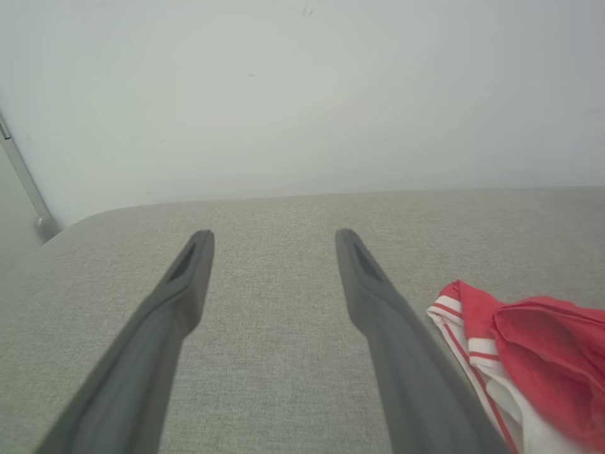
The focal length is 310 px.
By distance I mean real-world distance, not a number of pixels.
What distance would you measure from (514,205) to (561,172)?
37.2 centimetres

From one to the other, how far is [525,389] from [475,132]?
56.1 cm

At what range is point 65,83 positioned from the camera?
1.871 feet

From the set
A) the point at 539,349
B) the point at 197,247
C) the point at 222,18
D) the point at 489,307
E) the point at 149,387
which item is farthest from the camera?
the point at 222,18

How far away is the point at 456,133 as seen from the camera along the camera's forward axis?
612 millimetres

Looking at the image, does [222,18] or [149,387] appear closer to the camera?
[149,387]

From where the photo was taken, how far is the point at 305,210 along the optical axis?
0.428 metres

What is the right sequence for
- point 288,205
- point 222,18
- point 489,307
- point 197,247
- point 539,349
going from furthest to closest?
point 222,18 > point 288,205 > point 489,307 > point 539,349 > point 197,247

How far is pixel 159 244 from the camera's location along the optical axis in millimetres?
365

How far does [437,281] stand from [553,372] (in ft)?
0.381

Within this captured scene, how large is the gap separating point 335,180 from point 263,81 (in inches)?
9.67

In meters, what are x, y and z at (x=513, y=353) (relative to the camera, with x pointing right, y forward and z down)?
(0.127, 0.189, 0.076)

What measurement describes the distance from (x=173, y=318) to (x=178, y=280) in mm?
11

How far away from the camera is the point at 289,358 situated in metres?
0.227

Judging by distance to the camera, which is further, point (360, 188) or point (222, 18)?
point (360, 188)

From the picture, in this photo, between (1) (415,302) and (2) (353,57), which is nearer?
(1) (415,302)

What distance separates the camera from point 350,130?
61.1 cm

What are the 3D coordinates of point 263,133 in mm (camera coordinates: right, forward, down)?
(-80, 619, -190)

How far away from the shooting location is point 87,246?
0.381 m

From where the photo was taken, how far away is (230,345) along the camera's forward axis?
23.8 centimetres

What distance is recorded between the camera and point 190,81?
1.868 feet

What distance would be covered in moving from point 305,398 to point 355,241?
0.152 metres

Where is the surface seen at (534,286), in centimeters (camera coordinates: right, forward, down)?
(20.2, 27.3, 5.2)
